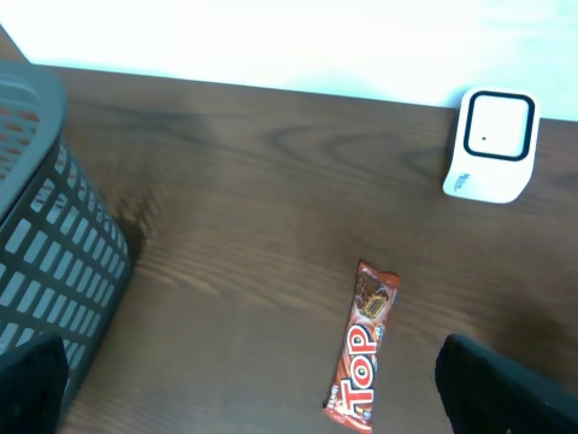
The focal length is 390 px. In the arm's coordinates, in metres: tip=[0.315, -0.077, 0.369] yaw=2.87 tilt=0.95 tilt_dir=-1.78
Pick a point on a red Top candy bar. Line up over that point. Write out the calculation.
Red Top candy bar: at (351, 396)
Going straight down, the gripper lands at: (279, 410)
Gap right in the picture: about 0.076 m
Gap up in the picture: about 0.013 m
Picture right, in the arm's axes = (cos(yaw), sin(yaw)) = (cos(2.87), sin(2.87)) = (-0.963, 0.268)
Picture up, in the arm's axes = (-sin(yaw), cos(yaw)) = (-0.268, -0.963)
Move = gap right * picture right + gap up * picture up = 0.076 * (-0.963, 0.268) + 0.013 * (-0.268, -0.963) = (-0.077, 0.008) m
Goal = tip + move = (0.315, -0.077) + (-0.077, 0.008) = (0.238, -0.069) m
Distance to move = sqrt((-0.077)^2 + 0.008^2) = 0.077 m
Already lined up (within 0.02 m)? 0.077 >= 0.02, so no
